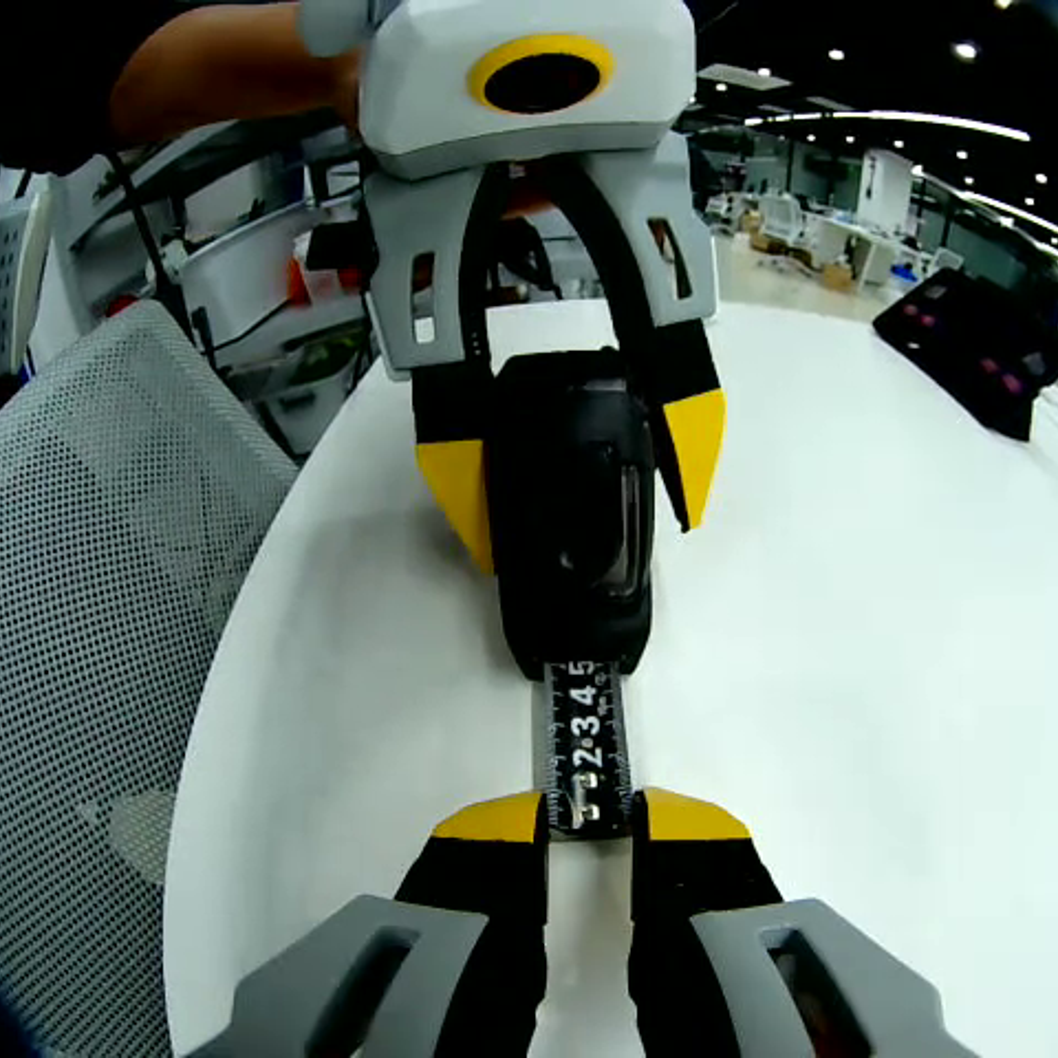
Side to side, the width of the tape measure is about 2.3cm.
The camera depth at the tape measure is 12.9cm.
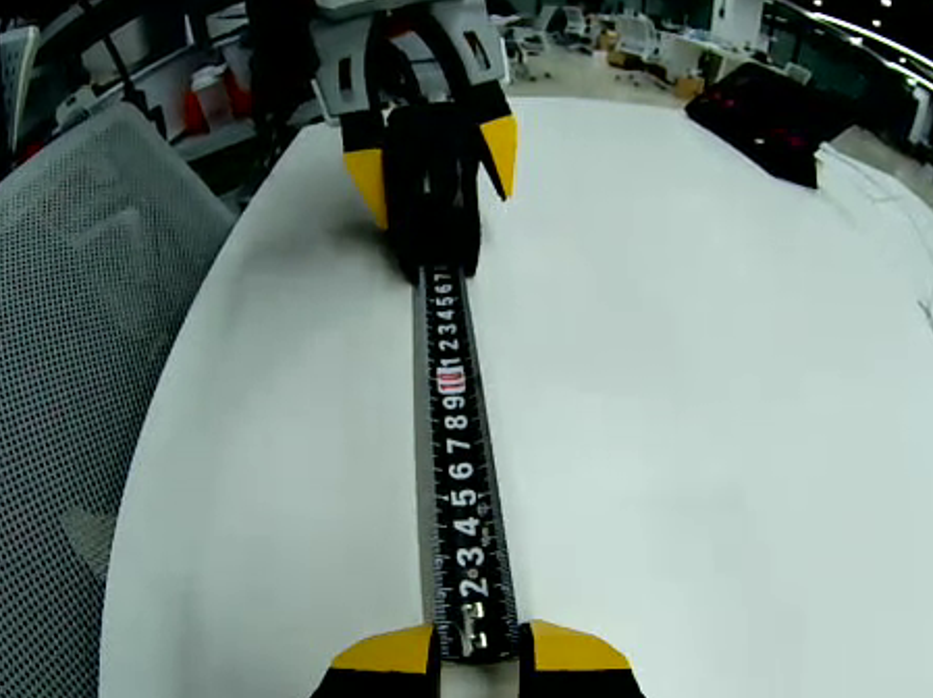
The camera depth at the tape measure is 12.0cm.
